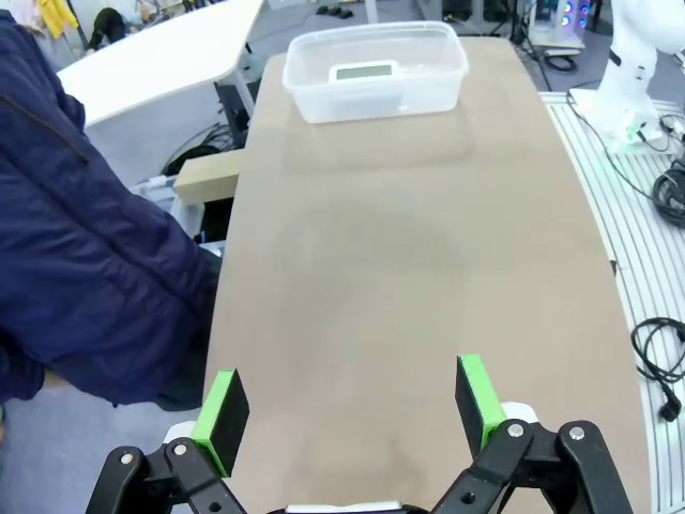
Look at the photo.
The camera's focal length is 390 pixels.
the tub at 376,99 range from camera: 64.2 cm
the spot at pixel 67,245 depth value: 41.6 cm
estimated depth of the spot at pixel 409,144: 65.2 cm
